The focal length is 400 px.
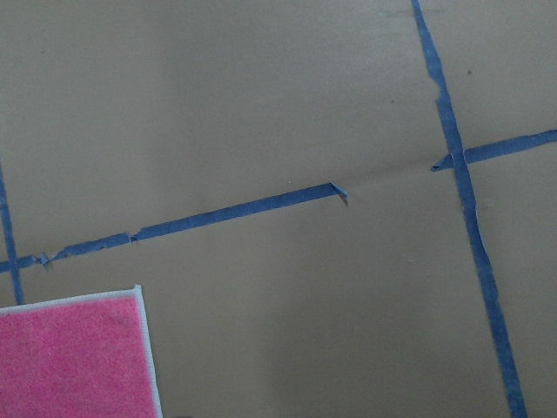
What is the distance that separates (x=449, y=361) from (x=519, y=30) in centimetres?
23.9

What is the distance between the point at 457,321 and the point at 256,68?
0.246m

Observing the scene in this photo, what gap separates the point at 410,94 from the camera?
0.297 metres

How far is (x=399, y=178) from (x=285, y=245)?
0.327 ft

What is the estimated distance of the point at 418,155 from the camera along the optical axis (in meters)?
0.295

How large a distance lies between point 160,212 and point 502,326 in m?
0.277

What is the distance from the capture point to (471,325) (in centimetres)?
28.5

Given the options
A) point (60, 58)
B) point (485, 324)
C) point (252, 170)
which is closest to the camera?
point (485, 324)

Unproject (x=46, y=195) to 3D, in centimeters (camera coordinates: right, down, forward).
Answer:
(-21.7, -1.1, 37.4)

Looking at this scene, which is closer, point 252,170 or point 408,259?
point 408,259

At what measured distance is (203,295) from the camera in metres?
0.334

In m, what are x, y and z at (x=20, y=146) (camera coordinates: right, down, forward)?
(-0.247, -0.058, 0.382)

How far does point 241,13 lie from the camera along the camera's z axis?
331 mm

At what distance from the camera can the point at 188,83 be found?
0.341 meters

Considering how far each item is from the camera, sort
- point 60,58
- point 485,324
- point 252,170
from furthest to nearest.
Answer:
point 60,58 → point 252,170 → point 485,324

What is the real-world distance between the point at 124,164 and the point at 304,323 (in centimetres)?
20.6

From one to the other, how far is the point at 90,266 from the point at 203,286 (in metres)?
0.109

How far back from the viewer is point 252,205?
32.5 centimetres

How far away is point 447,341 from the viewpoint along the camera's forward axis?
28.8cm

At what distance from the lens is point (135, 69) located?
13.93 inches

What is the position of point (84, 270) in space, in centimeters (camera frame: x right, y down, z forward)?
(-17.5, 5.6, 36.2)

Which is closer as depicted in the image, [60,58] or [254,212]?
[254,212]

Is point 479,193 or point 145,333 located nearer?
point 479,193
